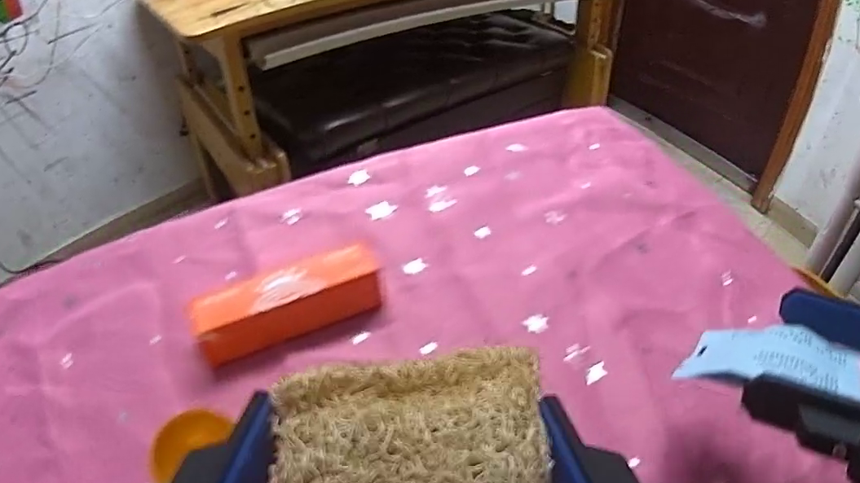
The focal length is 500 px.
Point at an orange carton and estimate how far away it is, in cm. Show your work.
Pixel: (285, 303)
Edges: (194, 335), (377, 269)
Apparent span = √((377 − 194)² + (335 − 269)²) = 195 px
Actual span ≈ 9.0 cm
Distance = focal length × actual span ÷ apparent span = 500 × 9.0 ÷ 195 = 23.1 cm
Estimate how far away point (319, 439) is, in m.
0.098
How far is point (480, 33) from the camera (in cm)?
121.4
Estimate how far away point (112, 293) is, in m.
0.261
